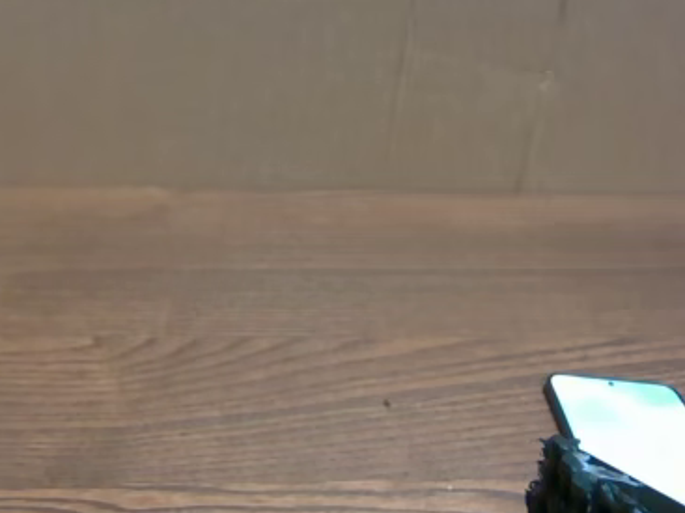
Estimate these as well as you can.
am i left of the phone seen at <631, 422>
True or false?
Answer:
True.
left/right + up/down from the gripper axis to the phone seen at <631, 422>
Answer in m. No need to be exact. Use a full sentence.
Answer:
Aligning the claw with the phone seen at <631, 422> in the gripper's frame takes 0.21 m to the right and 0.15 m down.
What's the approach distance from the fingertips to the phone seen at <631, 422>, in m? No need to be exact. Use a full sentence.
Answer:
Projected onto the approach axis, the distance from the fingertips to the phone seen at <631, 422> comes to 0.19 m.
